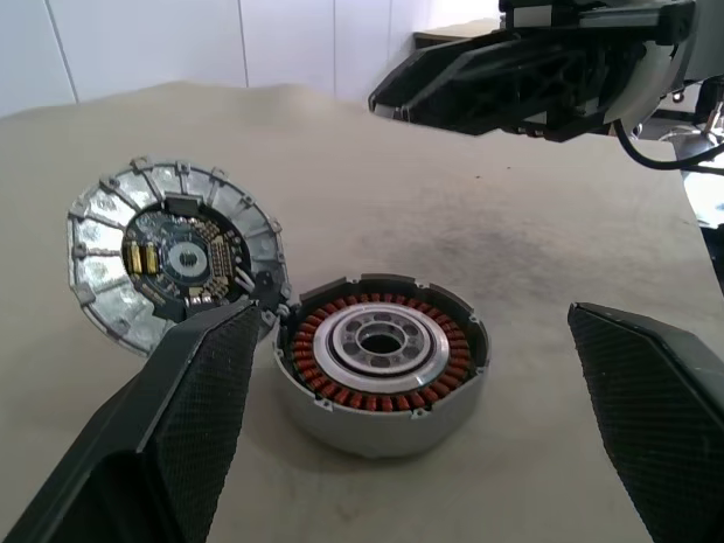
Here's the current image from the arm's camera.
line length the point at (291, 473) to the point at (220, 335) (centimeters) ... 9.9
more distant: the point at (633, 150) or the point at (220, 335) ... point at (633, 150)
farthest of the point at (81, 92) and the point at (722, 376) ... point at (81, 92)
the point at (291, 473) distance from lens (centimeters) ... 16.0
